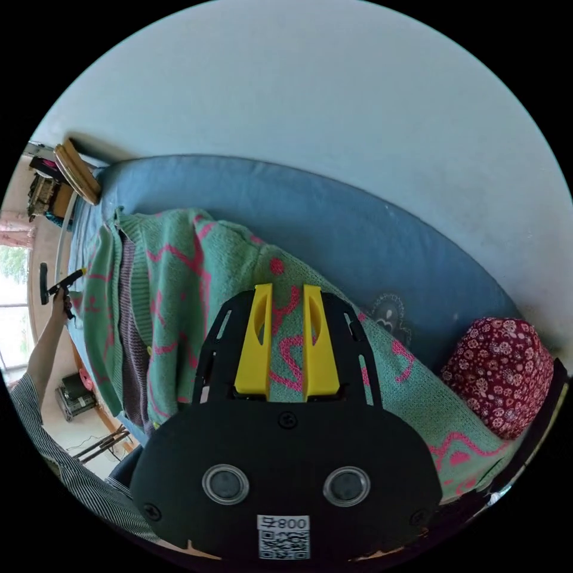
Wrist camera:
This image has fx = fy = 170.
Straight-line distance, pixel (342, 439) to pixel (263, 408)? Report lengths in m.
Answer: 0.028
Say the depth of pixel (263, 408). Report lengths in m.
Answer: 0.048
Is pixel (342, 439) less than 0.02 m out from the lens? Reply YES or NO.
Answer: NO.
